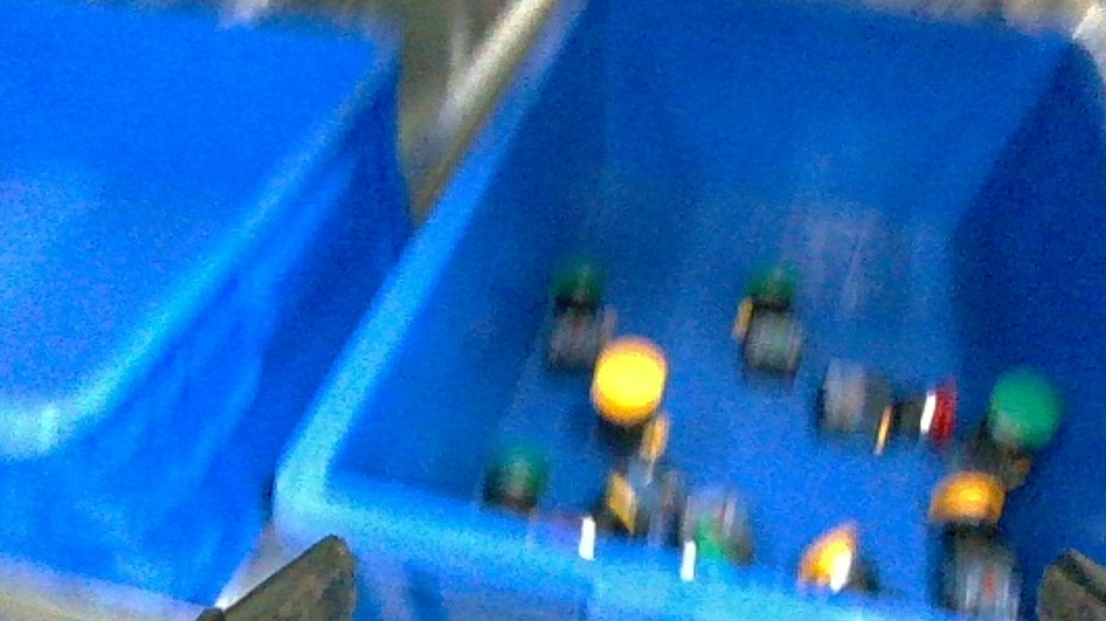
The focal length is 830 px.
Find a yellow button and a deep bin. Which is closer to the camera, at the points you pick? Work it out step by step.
Yellow button: pixel (634, 367), depth ~ 48.0 cm
Deep bin: pixel (948, 176), depth ~ 65.3 cm
Comparison: 48.0 < 65.3
Answer: yellow button
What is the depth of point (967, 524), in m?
0.45
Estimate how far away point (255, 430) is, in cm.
40.8
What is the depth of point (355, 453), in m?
0.31
